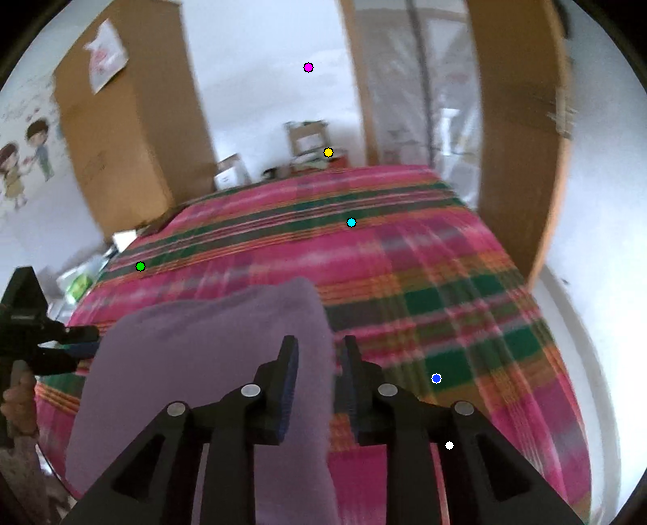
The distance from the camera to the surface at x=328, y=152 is 115.6 centimeters.
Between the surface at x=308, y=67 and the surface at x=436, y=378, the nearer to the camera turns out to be the surface at x=436, y=378.
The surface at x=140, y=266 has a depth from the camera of 40.5 centimeters.
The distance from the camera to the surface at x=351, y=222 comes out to 36.5 centimeters.
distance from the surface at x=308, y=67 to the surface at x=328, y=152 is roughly 55.1 centimeters
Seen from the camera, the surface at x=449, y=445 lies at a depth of 5.6 centimeters.
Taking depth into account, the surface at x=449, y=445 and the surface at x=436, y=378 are 12.3 centimeters apart.
